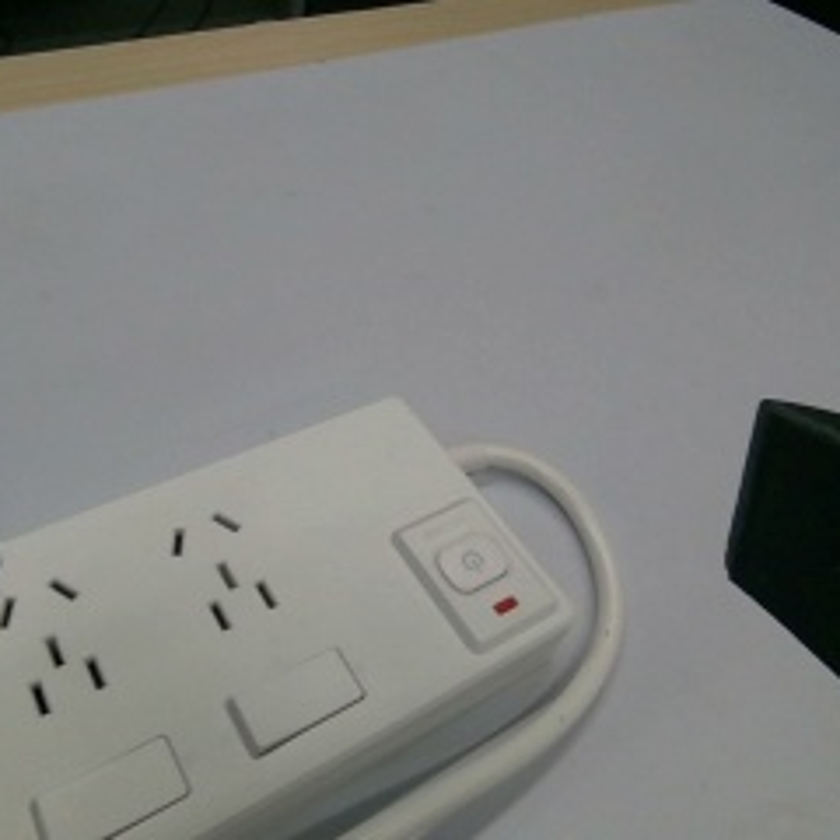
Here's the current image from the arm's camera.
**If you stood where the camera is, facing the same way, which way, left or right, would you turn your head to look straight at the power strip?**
Left.

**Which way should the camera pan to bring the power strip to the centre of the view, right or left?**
Left.

